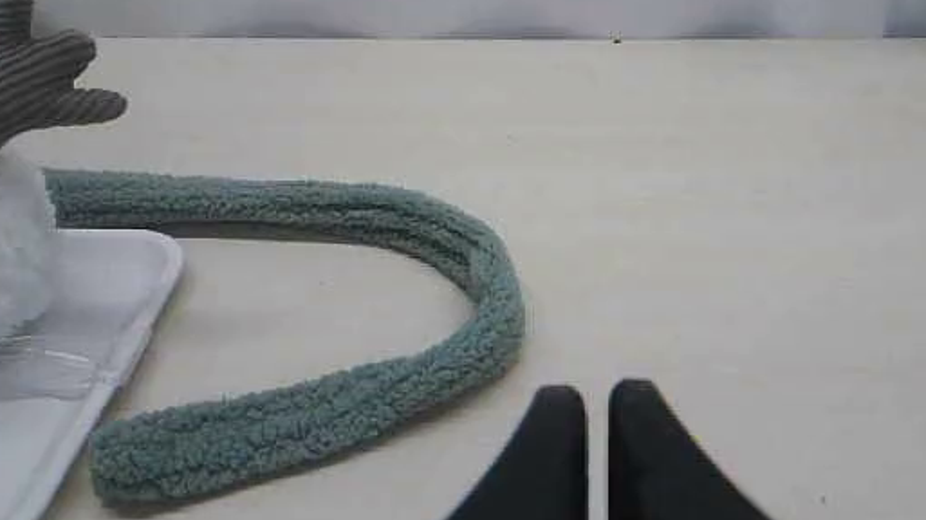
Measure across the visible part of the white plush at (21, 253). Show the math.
Real span ≈ 7.1 cm
Edge pixels: (21, 157), (21, 325)
Apparent span = 325 − 157 = 168 px
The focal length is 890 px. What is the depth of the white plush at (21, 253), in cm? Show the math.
Distance = focal length × real span ÷ apparent span = 890 × 7.1 ÷ 168 = 37.6 cm
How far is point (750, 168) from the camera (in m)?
0.55
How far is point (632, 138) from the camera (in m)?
0.57
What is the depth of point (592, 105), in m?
0.61
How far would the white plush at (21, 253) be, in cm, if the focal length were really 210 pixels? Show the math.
Distance = focal length × real span ÷ apparent span = 210 × 7.1 ÷ 168 = 8.9 cm
